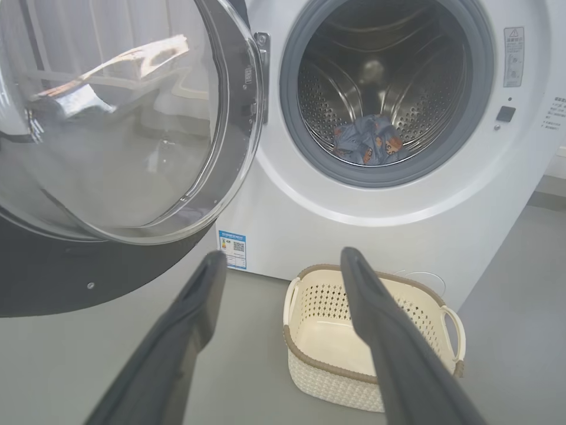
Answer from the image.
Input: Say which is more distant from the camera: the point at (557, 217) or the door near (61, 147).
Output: point at (557, 217)
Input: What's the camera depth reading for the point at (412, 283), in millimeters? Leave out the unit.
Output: 542
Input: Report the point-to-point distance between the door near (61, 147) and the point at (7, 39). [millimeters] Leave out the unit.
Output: 74
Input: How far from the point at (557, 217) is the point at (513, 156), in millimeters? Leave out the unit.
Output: 1035
